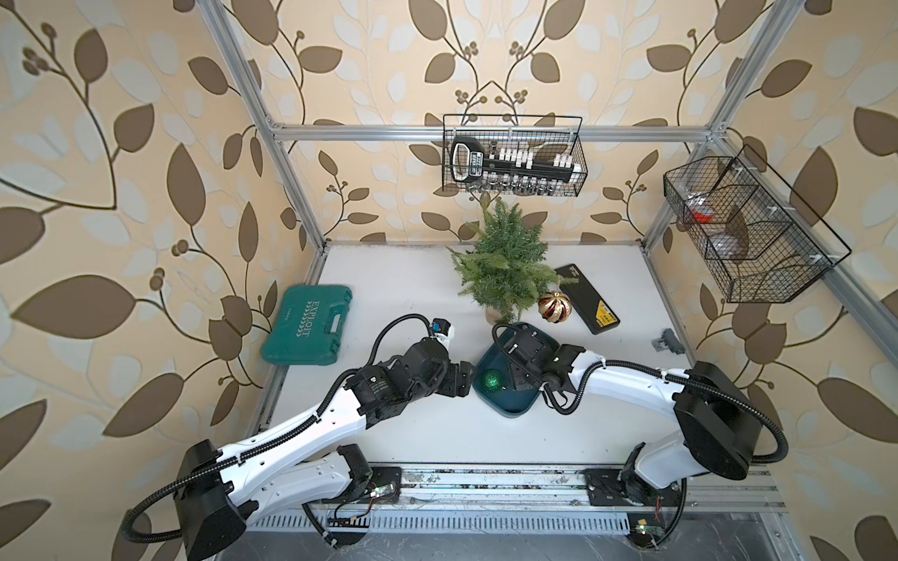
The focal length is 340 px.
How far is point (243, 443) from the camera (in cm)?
44.8
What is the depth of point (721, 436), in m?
0.433
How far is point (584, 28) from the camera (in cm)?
76.7
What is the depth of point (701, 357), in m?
1.007
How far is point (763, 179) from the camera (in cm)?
78.7
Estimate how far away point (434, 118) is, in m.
0.927
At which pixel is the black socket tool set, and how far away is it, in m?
(473, 161), 0.860 m
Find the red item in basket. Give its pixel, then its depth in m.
(698, 218), 0.832 m
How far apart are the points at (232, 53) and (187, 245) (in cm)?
45.7
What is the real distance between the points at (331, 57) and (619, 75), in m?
0.697
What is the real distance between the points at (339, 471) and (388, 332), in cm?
26.2
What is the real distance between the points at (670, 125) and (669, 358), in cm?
63.8
